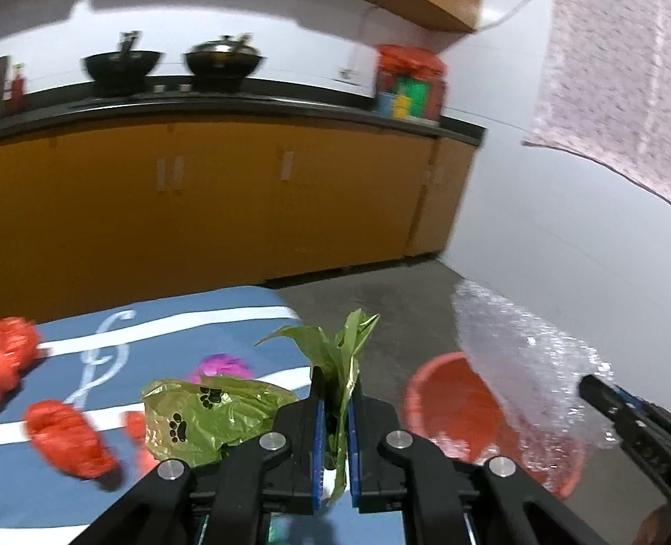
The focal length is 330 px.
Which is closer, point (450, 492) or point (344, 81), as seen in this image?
point (450, 492)

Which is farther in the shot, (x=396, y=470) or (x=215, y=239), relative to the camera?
(x=215, y=239)

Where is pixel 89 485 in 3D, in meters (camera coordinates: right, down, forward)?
(-0.227, 0.189, 0.190)

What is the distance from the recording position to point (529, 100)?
1.335 meters

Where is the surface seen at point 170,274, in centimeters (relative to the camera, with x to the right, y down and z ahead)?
(-58.1, 0.2, 106.8)

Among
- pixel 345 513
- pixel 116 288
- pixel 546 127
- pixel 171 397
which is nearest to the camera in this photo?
pixel 171 397

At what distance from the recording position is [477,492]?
0.061 metres

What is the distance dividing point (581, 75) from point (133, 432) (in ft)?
6.657

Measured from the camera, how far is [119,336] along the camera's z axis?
1.194 feet

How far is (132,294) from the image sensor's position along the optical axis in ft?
3.307

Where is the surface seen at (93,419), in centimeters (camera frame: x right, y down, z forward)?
(-25.5, 14.8, 25.2)

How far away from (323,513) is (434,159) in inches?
61.31

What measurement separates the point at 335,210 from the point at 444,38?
144.5cm

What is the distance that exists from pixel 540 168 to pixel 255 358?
1.624 m

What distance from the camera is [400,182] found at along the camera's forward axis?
4.801 ft

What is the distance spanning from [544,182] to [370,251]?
0.962m

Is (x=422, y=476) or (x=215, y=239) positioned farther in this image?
(x=215, y=239)

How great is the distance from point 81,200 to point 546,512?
3.656ft

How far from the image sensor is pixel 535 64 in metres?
1.241

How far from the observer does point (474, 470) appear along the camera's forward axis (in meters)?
0.067

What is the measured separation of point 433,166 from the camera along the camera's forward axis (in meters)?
1.514

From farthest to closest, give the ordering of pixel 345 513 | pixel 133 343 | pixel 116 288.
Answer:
pixel 116 288, pixel 133 343, pixel 345 513

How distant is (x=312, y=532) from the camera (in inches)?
8.39
